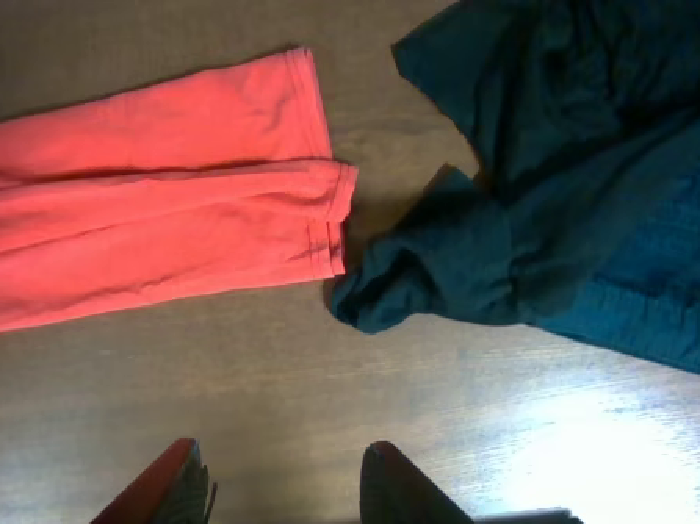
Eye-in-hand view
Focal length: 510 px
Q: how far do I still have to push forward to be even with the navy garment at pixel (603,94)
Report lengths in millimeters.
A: 304 mm
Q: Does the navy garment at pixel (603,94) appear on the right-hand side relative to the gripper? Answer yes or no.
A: yes
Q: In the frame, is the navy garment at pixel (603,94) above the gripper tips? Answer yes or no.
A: yes
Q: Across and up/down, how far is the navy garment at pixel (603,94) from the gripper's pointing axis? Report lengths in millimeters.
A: 223 mm to the right / 43 mm up
